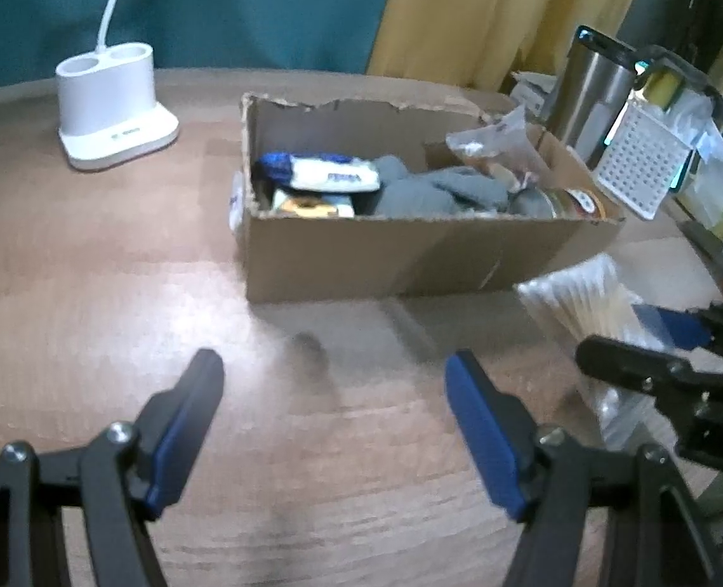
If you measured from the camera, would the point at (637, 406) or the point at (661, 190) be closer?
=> the point at (637, 406)
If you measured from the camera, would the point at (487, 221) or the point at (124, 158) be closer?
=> the point at (487, 221)
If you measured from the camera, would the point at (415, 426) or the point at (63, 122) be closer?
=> the point at (415, 426)
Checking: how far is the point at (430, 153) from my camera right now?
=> 29.0 centimeters
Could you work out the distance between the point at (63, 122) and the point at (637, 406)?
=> 43.9 centimeters
